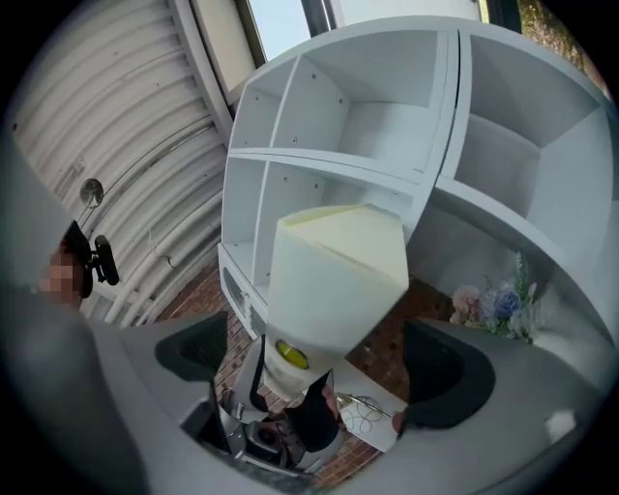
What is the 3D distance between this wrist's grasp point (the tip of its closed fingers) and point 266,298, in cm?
36.4

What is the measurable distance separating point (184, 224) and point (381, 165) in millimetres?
1256

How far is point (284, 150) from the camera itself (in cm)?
25.9

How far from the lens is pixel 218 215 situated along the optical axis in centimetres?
107.5

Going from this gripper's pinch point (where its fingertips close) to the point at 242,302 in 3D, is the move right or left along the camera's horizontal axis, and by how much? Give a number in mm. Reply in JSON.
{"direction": "left", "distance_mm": 275}

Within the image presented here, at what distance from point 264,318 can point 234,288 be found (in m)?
0.268

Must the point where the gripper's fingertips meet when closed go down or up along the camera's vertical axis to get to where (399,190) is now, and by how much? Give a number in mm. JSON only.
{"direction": "up", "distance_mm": 117}

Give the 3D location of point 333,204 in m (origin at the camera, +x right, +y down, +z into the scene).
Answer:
(0.071, -0.138, 0.476)

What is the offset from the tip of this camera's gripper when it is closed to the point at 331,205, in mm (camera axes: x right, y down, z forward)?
(72, -189, 374)

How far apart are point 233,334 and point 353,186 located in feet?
3.412

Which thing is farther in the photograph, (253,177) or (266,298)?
(253,177)

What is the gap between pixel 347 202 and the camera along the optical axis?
0.442 meters

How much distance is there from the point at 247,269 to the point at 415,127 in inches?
27.47

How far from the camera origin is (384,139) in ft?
1.078

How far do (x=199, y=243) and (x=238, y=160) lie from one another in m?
0.888

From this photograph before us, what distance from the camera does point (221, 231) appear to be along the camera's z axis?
114.9 cm

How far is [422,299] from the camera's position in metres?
0.687

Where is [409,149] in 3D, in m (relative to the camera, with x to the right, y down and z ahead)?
(0.254, -0.251, 0.296)

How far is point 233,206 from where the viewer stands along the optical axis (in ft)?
1.849

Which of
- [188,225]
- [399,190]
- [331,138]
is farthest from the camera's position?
[188,225]

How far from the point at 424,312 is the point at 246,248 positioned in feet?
3.228

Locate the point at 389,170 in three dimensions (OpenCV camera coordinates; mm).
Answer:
(93, -91, 153)

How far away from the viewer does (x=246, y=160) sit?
49.7 cm

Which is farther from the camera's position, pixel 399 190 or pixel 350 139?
pixel 350 139

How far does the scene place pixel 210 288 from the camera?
3.323 ft

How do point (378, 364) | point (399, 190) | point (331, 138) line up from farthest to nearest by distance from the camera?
1. point (378, 364)
2. point (331, 138)
3. point (399, 190)

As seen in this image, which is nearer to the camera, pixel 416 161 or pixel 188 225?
pixel 416 161
